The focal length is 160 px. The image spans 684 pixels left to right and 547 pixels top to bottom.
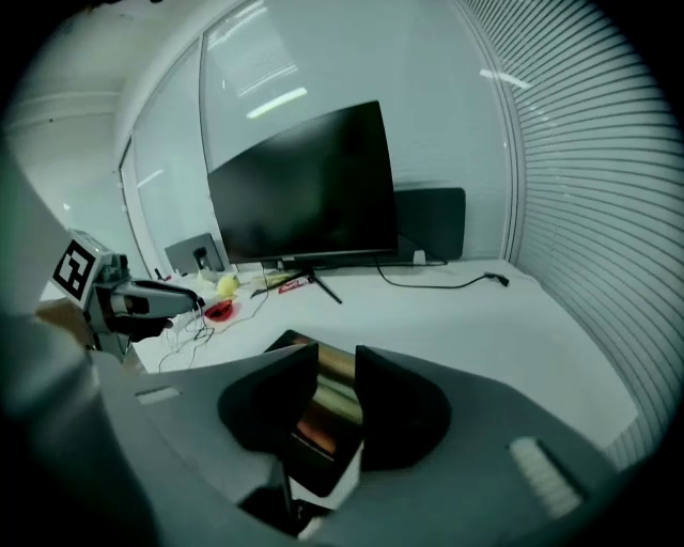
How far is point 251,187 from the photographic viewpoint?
0.395 meters

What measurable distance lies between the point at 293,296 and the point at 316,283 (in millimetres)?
83

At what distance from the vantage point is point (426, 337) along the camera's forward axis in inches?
10.38

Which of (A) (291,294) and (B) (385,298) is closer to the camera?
(B) (385,298)

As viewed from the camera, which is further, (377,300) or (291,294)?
(291,294)

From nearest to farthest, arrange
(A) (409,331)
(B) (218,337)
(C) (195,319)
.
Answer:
(A) (409,331) → (B) (218,337) → (C) (195,319)

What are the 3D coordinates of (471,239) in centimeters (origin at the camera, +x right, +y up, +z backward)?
(44.6, 10.7, -46.3)

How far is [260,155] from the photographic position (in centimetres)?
34.9

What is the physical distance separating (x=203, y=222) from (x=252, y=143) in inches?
20.26

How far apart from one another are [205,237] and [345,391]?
37.24 inches

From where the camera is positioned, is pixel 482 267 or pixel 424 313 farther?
pixel 482 267

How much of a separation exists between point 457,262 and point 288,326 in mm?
572

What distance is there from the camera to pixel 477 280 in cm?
37.0

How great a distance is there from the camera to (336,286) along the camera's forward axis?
0.489 m

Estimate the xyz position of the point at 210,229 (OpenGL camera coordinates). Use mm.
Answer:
(-697, 220, -699)

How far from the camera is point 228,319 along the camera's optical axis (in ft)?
1.321

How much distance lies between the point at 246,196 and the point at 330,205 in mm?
270

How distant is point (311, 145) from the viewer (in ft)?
1.022

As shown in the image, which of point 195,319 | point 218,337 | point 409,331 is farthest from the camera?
point 195,319

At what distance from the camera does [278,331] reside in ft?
1.137

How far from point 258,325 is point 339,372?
0.828 feet

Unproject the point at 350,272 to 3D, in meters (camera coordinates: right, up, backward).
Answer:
(0.027, -0.007, -0.556)

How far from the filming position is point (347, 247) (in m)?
0.392
